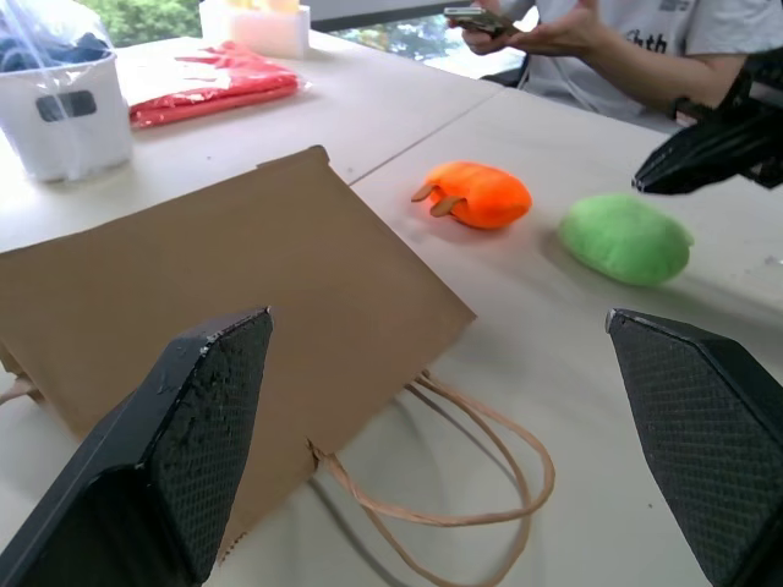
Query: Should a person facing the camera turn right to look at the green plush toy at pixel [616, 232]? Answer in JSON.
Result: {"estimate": "no"}
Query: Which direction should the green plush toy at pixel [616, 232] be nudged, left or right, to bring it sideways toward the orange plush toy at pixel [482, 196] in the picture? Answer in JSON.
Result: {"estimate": "left"}
